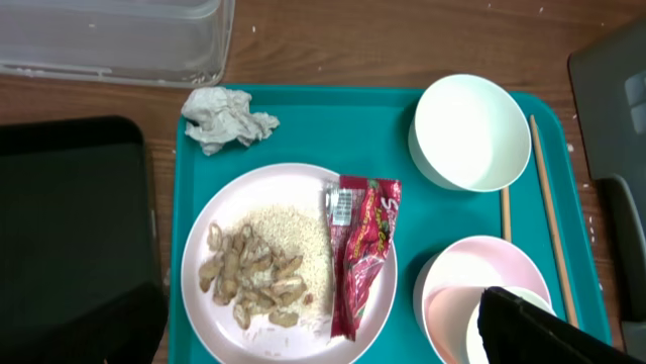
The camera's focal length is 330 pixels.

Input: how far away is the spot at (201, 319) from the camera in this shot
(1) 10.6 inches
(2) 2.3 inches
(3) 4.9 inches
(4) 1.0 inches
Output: 1
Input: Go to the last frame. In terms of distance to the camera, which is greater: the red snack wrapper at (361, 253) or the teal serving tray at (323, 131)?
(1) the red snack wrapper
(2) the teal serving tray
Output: 2
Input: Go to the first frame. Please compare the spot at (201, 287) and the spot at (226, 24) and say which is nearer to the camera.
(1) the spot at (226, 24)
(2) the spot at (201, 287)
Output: 2
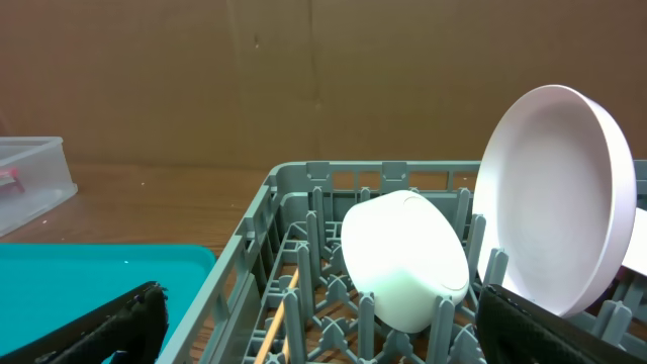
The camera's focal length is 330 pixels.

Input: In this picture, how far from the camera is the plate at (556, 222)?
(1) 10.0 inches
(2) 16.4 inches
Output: 1
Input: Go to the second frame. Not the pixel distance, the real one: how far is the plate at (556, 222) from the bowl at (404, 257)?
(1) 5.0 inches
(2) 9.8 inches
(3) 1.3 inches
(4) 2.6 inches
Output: 1
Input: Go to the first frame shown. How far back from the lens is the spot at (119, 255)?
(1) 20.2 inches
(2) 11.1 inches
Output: 2
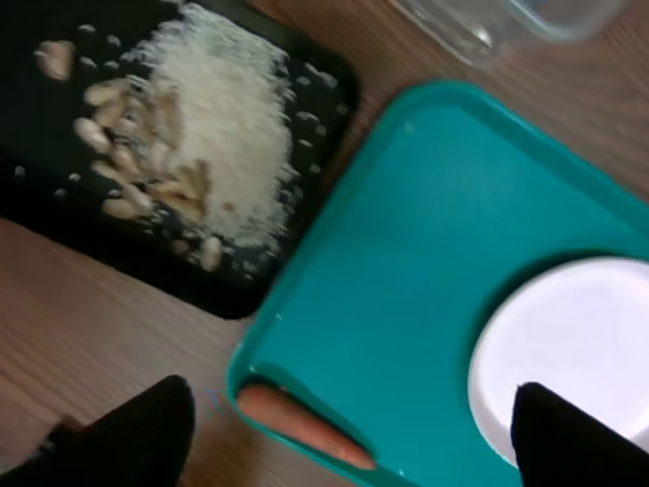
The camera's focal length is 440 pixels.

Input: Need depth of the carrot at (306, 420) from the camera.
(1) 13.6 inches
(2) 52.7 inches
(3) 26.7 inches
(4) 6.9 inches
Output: 1
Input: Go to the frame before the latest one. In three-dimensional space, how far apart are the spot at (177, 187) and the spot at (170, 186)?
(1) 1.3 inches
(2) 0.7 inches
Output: 2
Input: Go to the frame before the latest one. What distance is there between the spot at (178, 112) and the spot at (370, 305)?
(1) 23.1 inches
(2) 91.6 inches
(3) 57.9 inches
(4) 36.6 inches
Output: 1
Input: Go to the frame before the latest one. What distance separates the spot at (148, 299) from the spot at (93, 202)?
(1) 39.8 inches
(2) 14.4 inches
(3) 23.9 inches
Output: 3
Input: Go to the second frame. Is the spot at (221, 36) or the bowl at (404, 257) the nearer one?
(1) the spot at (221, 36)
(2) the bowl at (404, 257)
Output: 2
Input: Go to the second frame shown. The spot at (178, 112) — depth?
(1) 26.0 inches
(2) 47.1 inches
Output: 1
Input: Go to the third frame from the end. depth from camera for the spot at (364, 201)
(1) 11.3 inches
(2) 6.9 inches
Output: 1
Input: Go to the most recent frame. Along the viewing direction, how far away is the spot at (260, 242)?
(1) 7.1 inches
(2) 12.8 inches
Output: 2
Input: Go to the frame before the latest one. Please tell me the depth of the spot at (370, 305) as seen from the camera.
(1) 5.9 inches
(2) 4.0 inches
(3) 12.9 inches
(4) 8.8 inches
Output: 4
